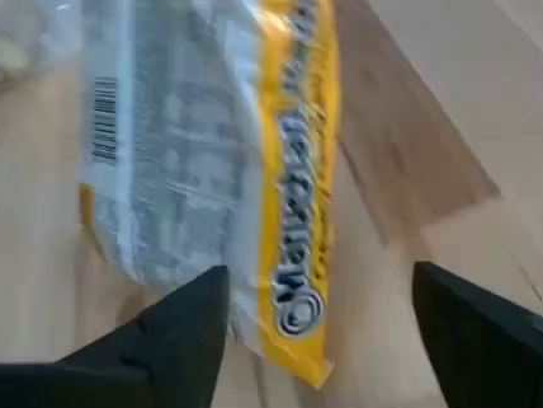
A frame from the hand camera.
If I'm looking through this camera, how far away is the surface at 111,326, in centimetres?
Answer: 17.9 cm
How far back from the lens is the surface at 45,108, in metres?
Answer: 0.309 m
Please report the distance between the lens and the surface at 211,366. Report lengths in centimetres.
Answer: 8.7 cm
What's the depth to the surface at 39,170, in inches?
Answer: 10.6 in
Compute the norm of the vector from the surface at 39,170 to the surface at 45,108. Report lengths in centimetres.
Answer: 6.6 cm
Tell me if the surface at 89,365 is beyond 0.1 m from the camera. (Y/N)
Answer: N
